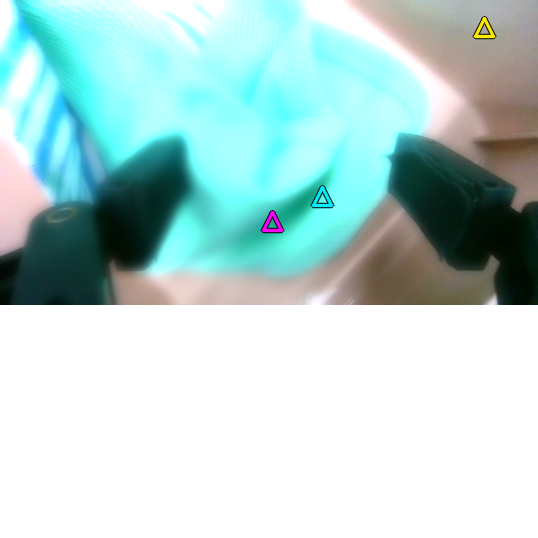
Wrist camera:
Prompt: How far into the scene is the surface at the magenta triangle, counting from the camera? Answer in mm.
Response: 116

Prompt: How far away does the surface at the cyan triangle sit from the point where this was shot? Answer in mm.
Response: 113

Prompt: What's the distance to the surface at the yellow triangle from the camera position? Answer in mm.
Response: 107

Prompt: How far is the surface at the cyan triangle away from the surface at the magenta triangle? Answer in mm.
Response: 24

